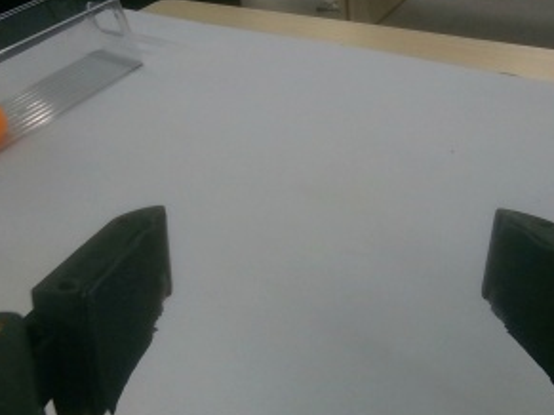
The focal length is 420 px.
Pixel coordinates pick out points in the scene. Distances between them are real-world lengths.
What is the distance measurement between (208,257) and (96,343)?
0.610 feet

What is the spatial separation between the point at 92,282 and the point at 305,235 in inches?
7.57

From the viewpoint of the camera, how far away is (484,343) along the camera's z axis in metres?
0.187

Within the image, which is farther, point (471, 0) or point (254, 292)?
point (471, 0)

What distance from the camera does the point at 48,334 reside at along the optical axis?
0.066 metres

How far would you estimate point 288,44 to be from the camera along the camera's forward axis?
0.443 metres

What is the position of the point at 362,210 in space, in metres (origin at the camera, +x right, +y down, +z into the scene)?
(0.054, 0.002, 0.258)

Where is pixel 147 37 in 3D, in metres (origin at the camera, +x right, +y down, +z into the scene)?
(-0.160, -0.212, 0.513)

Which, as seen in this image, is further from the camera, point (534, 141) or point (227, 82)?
point (227, 82)

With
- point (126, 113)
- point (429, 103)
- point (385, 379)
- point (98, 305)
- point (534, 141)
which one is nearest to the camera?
point (98, 305)

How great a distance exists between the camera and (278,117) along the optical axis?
0.347m

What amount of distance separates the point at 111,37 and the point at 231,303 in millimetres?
327

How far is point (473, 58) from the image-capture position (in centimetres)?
40.0

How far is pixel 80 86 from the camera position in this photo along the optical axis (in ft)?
1.352

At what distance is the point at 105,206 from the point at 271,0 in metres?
2.430

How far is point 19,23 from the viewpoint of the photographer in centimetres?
43.2

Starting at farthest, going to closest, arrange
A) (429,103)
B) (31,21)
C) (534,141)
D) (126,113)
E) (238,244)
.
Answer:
(31,21)
(126,113)
(429,103)
(534,141)
(238,244)

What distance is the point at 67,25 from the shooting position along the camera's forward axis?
38.1cm

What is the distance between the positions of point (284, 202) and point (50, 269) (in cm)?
15.5

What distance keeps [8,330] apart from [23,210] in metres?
0.294

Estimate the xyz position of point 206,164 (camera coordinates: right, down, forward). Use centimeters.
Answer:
(-5.4, -3.3, 31.9)

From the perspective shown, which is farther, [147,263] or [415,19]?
[415,19]

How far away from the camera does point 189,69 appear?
1.427 feet
